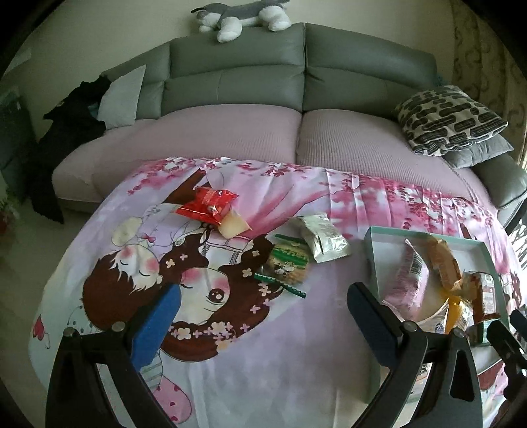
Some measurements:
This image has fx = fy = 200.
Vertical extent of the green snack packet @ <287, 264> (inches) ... 0.7
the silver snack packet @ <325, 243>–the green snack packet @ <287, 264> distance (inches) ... 2.3
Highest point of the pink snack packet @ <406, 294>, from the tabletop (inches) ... 1.8
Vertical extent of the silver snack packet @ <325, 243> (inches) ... 1.1
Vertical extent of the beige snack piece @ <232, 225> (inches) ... 1.3
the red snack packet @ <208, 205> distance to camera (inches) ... 10.6
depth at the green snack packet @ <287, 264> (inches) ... 9.3
